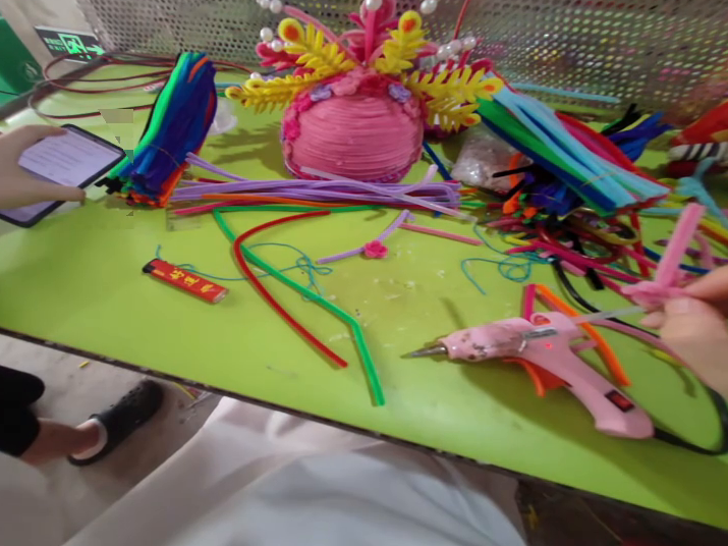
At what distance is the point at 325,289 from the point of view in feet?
0.922

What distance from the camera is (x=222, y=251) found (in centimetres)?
28.9

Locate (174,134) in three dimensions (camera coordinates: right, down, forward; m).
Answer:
(-0.207, -0.201, 0.313)

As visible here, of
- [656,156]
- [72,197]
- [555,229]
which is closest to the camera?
[72,197]

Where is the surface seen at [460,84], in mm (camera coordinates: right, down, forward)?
(83, -226, 309)

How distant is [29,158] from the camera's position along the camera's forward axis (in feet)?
0.914

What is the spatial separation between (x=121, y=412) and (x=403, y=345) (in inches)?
37.34

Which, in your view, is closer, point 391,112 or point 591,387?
point 591,387

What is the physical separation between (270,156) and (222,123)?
4.97 inches

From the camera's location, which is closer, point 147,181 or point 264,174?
point 147,181

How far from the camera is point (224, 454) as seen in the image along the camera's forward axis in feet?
0.984

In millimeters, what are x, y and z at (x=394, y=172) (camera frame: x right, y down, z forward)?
(30, -149, 369)

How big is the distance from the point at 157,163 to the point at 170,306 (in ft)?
0.644

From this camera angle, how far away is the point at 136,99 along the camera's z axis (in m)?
0.436

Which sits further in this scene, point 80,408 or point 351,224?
point 80,408

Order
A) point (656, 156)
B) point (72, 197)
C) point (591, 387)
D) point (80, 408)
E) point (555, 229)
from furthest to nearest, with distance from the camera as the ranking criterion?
point (80, 408) > point (656, 156) > point (555, 229) > point (72, 197) > point (591, 387)

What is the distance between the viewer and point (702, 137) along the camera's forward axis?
0.510m

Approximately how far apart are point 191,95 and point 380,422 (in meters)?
0.479

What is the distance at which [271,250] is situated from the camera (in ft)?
0.978

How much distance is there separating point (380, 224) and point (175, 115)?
0.275 m

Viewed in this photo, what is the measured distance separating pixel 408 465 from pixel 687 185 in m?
0.511

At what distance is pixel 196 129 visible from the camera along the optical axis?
1.142ft

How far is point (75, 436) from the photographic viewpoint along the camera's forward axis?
589 millimetres
